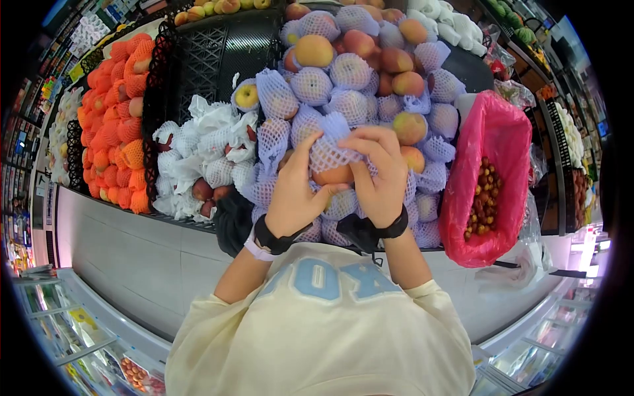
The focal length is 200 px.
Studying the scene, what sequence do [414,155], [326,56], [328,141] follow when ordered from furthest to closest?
1. [414,155]
2. [326,56]
3. [328,141]

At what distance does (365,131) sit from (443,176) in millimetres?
244

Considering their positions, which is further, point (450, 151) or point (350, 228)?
point (450, 151)

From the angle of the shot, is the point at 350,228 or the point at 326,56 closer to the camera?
the point at 350,228

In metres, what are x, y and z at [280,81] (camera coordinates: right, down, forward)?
(-0.050, -0.205, 0.352)

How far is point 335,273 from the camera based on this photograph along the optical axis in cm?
26.9

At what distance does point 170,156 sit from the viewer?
475 mm

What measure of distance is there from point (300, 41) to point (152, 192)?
577 mm

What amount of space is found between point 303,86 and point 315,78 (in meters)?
0.028

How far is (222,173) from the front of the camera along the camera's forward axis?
0.484m

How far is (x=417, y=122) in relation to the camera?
373mm

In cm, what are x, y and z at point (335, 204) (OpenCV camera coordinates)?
(5.9, 3.5, 40.2)

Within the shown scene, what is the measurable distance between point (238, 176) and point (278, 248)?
253 mm

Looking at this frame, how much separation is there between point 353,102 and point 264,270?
13.37 inches

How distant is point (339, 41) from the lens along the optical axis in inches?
14.58

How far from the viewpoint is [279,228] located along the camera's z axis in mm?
261

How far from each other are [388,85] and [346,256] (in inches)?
15.49

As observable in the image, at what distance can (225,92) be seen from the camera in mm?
495

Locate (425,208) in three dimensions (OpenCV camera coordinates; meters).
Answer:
(0.282, 0.052, 0.420)

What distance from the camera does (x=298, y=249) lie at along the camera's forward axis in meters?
0.351

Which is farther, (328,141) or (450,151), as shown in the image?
(450,151)

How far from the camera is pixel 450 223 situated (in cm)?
37.0

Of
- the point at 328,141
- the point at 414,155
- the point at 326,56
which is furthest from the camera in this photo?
the point at 414,155
